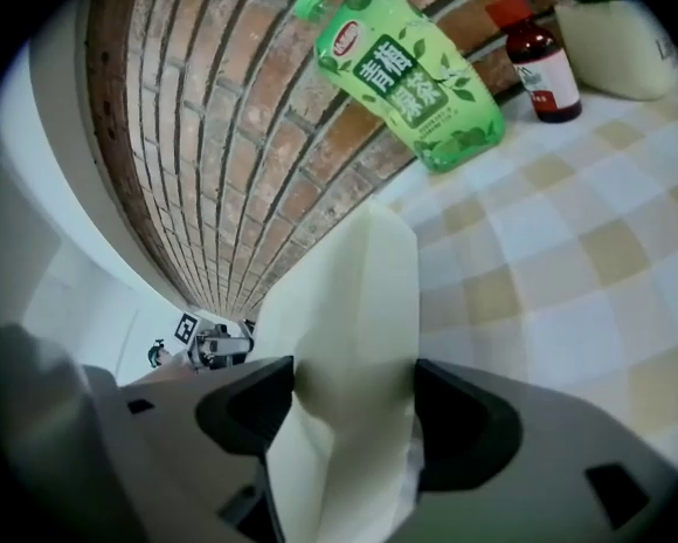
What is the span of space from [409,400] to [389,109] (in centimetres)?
21.0

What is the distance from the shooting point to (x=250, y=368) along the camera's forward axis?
0.070 metres

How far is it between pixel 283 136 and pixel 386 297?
0.855ft

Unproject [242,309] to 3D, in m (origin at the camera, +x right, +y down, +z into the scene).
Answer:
(-0.737, 0.288, 1.248)

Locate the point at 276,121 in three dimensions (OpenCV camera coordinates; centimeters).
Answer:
(-8.8, -20.4, 19.2)

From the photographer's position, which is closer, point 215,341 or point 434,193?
point 434,193

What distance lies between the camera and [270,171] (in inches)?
10.38

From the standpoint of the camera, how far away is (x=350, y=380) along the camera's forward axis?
69 millimetres

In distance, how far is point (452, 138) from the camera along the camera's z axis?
0.381ft

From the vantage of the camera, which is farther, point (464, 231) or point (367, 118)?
point (367, 118)

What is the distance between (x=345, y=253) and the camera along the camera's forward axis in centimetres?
10.2

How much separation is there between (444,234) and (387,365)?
112 mm

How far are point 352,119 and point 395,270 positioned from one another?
20.6 cm

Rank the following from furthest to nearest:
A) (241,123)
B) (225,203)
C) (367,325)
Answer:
(225,203)
(241,123)
(367,325)

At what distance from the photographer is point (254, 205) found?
33.6 cm

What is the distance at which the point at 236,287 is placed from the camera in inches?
32.13

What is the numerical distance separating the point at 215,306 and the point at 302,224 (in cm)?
154.6

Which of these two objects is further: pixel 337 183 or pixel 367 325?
pixel 337 183

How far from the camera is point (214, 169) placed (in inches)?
10.59

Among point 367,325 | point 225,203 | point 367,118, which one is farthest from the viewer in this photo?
point 225,203

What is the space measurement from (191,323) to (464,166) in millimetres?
468

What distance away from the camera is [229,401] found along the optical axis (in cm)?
4.4

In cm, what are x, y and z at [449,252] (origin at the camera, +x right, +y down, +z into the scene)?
(8.4, -1.5, 12.0)
